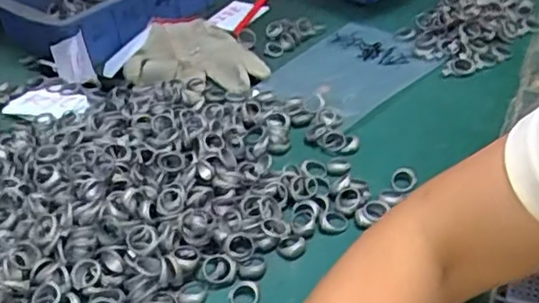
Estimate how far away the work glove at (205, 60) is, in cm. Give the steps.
Edges: (127, 60), (270, 72)
Actual size ~ 16.4 cm
Apparent size = sqrt((270 - 127)**2 + (72 - 60)**2) = 144 px
Focal length ~ 650 px
Distance from the camera = focal length * actual size / apparent size = 650 * 16.4 / 144 = 74.0 cm
